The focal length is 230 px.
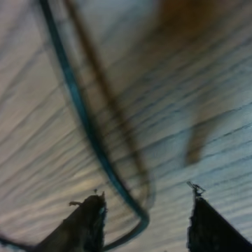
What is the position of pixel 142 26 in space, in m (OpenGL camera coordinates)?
(0.005, 0.031, -0.070)

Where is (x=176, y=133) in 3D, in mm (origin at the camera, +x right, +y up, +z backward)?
(21, -3, -92)

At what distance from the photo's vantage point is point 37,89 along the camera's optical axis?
93 millimetres

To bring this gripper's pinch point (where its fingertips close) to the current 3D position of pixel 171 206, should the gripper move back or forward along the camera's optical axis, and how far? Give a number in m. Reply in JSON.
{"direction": "forward", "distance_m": 0.028}

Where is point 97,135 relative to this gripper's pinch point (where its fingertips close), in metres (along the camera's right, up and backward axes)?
(-0.022, 0.030, -0.007)

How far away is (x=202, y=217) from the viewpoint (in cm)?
7.5

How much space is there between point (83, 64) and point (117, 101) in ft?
0.059

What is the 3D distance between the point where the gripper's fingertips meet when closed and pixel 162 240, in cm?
6.7

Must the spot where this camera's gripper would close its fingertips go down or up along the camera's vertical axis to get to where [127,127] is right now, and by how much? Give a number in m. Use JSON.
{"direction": "up", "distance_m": 0.034}

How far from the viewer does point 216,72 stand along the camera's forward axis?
0.074 m

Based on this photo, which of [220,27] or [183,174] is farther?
[183,174]

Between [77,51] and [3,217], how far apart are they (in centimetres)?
13.9

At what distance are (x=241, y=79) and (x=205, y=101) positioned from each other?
15 mm

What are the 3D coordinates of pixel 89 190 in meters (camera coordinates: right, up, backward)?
(-0.020, -0.036, -0.128)

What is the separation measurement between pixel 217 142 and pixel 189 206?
1.85 inches

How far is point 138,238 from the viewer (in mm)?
150

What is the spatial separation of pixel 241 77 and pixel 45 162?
3.88 inches

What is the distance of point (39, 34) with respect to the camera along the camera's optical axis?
7.9 cm

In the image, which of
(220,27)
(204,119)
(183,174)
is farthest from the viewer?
(183,174)

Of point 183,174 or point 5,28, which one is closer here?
point 5,28

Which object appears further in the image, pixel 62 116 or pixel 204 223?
pixel 62 116

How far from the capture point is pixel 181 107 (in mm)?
85

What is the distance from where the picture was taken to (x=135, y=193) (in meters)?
0.121

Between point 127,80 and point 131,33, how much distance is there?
0.055ft

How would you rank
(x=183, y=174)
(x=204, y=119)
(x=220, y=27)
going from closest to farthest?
(x=220, y=27), (x=204, y=119), (x=183, y=174)

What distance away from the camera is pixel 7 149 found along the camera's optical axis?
11.9 centimetres

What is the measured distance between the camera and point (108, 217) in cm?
14.0
